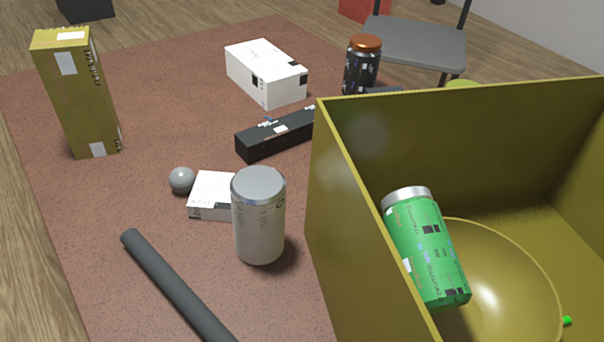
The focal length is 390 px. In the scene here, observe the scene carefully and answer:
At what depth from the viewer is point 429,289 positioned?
0.38 m

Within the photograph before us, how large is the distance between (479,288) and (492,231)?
7.4 centimetres

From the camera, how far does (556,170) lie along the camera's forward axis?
1.960 feet

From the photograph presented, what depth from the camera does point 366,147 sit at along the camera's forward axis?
470 mm

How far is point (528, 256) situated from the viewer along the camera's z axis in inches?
18.00

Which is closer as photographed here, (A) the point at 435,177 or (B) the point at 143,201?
(A) the point at 435,177

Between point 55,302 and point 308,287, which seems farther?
point 55,302

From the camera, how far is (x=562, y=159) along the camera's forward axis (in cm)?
58.2

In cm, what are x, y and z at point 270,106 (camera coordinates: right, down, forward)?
(-6.2, -12.6, 77.4)

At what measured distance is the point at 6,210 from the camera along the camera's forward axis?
144.1 centimetres

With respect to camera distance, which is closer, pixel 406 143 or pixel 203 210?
pixel 406 143

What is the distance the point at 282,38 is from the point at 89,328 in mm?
810

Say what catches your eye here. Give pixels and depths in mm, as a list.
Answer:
- jar (361, 63): 763 mm
- can (258, 214): 443 mm
- box (275, 135): 656 mm

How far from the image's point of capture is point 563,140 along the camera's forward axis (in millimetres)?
551

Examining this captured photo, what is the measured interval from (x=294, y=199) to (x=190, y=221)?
15.6 centimetres

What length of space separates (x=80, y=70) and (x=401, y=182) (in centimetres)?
47.2

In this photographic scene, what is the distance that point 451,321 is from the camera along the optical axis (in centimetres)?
45.9

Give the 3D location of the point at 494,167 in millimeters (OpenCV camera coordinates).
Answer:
(271, -5, 556)
